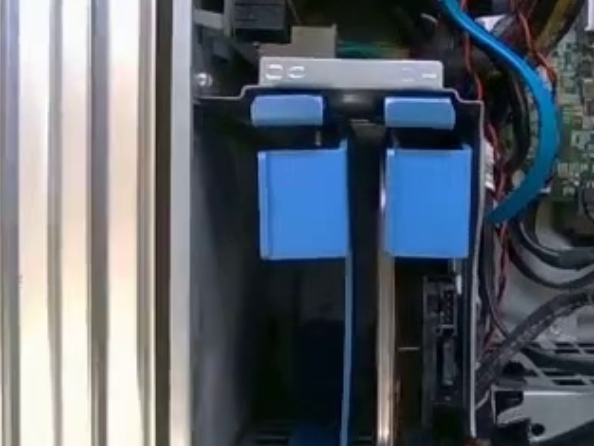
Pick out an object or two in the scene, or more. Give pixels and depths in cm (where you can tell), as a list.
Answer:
- disk (388,333): 18.7 cm
- smooth blue cable (543,120)

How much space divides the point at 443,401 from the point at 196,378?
0.06m

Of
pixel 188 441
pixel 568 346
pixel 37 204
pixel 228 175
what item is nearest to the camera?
pixel 188 441

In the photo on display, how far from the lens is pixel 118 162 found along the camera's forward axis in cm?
34.2

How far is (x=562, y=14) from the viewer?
24.8 cm

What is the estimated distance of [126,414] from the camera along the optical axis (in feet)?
1.12

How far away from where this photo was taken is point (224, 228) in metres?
0.21

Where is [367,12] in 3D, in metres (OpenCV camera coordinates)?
(0.029, -0.087, 0.309)

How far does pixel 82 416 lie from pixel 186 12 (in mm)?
227

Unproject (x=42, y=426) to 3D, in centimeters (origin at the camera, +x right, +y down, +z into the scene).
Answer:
(-11.0, 8.9, 34.5)

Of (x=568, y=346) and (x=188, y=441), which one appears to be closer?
(x=188, y=441)

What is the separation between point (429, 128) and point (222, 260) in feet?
0.23

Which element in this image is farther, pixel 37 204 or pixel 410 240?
pixel 37 204

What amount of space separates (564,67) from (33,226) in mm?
239

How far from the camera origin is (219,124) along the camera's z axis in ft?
0.62

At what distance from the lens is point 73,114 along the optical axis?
34.3 cm

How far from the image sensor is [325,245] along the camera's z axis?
181mm

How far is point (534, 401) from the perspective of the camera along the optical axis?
0.23m
